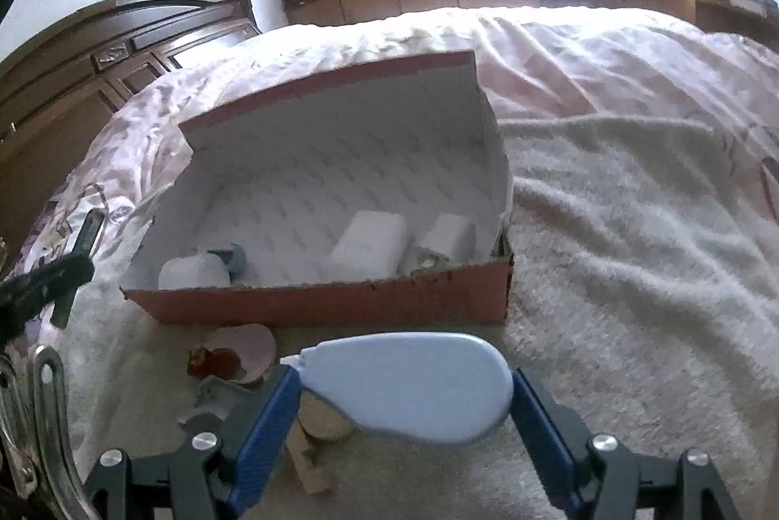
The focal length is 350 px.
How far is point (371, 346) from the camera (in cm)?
12.0
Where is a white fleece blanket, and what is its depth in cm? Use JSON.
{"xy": [616, 289], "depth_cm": 17.9}
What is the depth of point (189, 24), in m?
1.057
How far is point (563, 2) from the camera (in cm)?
152.7
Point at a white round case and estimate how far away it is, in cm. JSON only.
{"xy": [194, 273], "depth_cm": 20.8}
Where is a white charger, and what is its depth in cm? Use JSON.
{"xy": [371, 243], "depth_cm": 21.1}
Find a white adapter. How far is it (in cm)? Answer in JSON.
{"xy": [448, 237], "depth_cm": 19.4}
